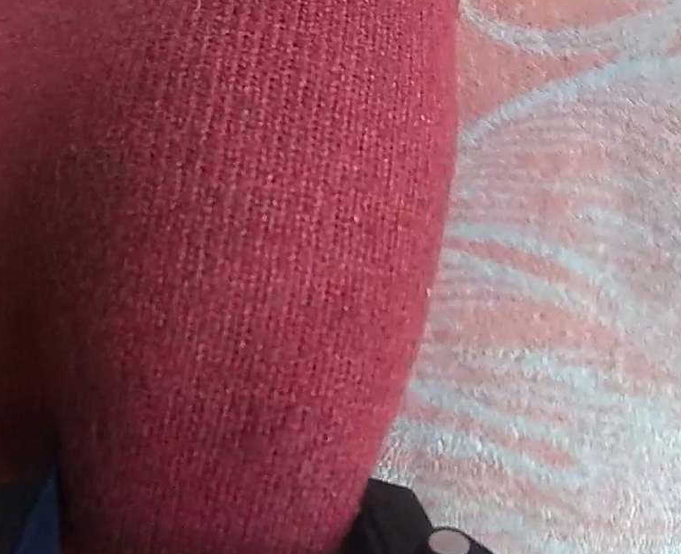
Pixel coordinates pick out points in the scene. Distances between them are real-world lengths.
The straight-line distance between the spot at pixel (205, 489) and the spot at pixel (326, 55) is 7.5 centimetres.
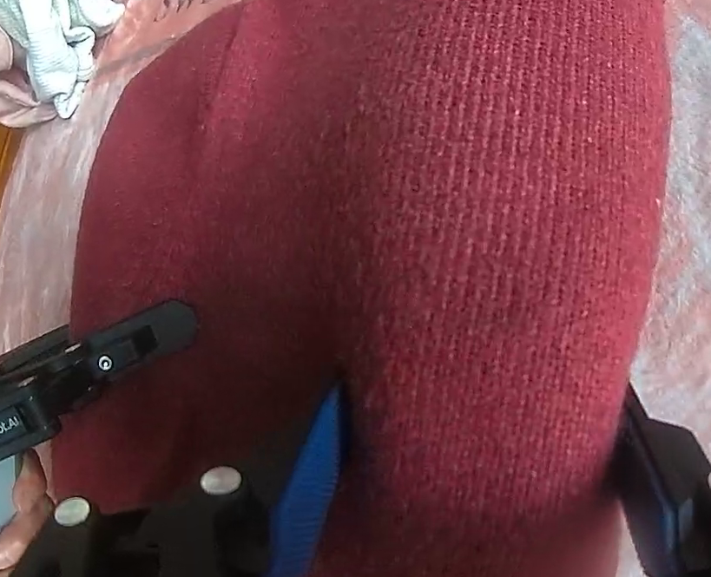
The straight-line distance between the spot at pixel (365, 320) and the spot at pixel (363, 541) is 4.8 centimetres.
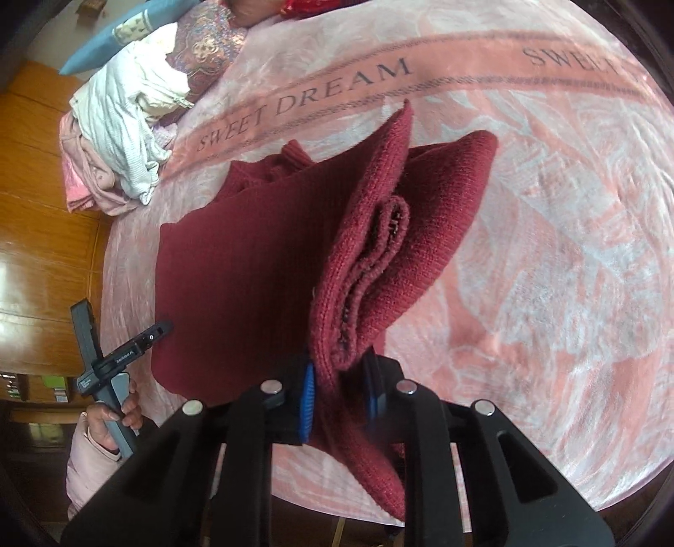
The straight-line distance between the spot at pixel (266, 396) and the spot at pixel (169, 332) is 32.7 centimetres.
